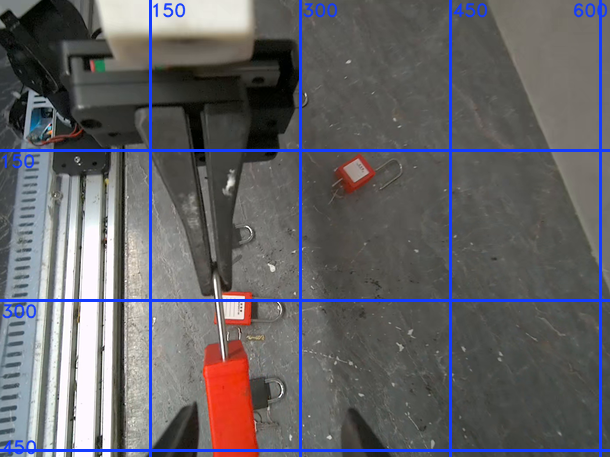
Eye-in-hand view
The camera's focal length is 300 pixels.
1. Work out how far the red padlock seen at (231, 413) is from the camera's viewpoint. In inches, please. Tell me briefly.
Maybe 5.2 in.
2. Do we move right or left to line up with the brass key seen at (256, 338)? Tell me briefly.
Easy: left.
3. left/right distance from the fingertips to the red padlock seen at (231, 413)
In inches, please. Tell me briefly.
About 0.6 in to the left.
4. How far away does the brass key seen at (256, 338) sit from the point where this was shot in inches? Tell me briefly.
Estimated at 15.0 in.
